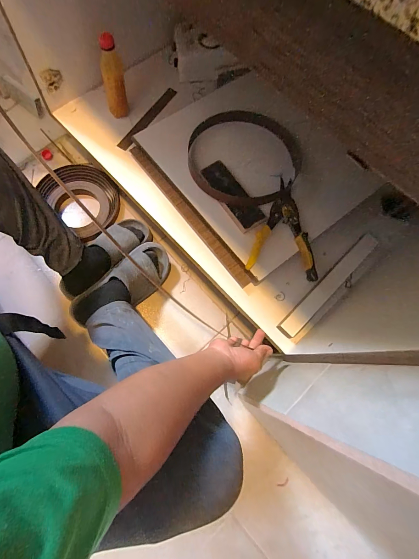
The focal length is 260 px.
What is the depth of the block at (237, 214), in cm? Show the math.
Edges: (207, 166), (256, 226)
Actual size ≈ 17.3 cm
Size in the image = √((256 - 207)² + (226 - 166)²) = 77 px
Depth = focal length · actual size / size in the image = 260 · 17.3 / 77 = 58.4 cm
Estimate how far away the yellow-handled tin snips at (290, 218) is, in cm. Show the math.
Edges: (280, 176), (315, 281)
Actual size ≈ 24.5 cm
Size in the image = √((315 - 280)² + (281 - 176)²) = 111 px
Depth = focal length · actual size / size in the image = 260 · 24.5 / 111 = 57.4 cm
